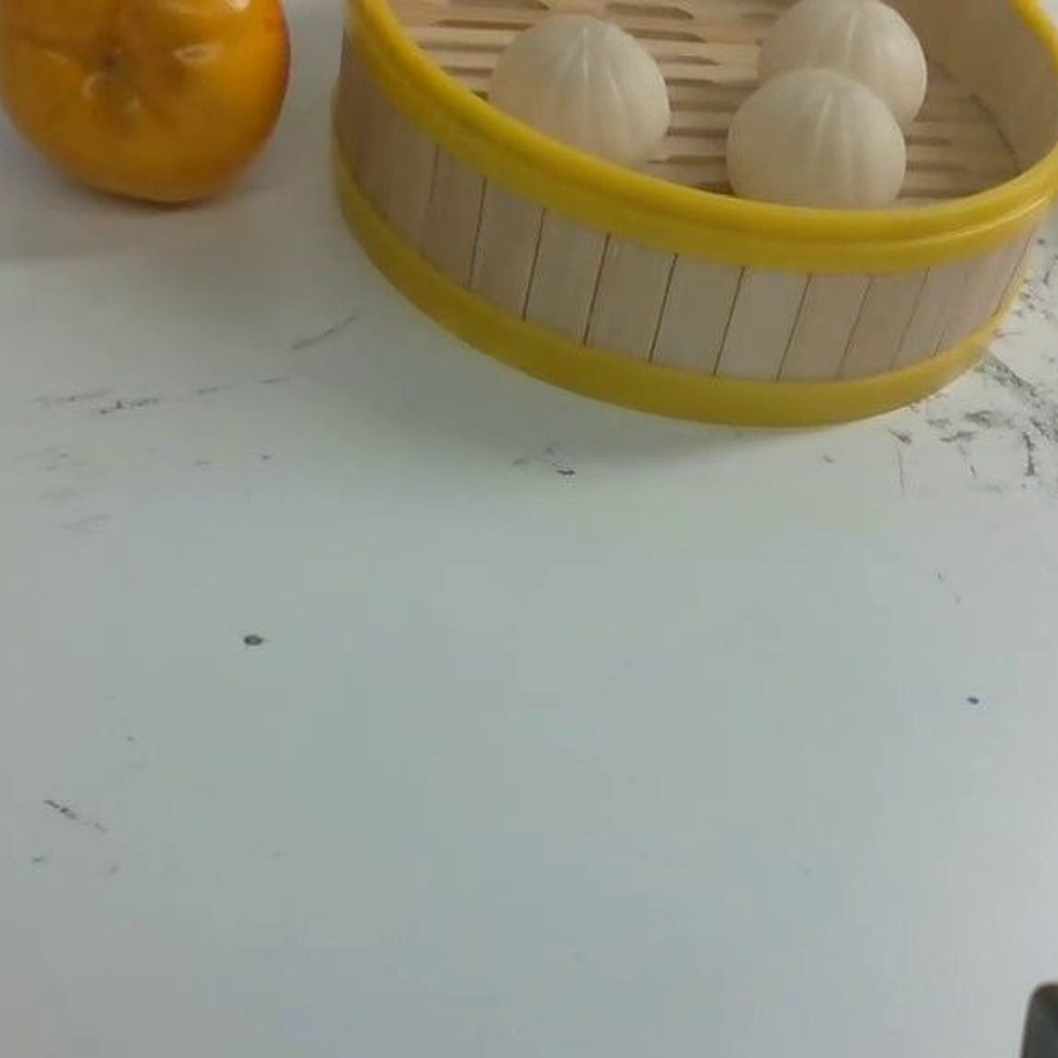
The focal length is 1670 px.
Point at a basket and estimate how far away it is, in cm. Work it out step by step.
Pixel: (695, 302)
Edge pixels: (343, 213), (1045, 213)
Apparent span = 1045 − 343 = 702 px
Actual span ≈ 20.0 cm
Depth = focal length × actual span / apparent span = 1670 × 20.0 / 702 = 47.6 cm
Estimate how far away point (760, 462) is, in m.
0.465
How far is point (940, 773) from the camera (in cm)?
40.0
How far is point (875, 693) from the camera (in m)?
0.413
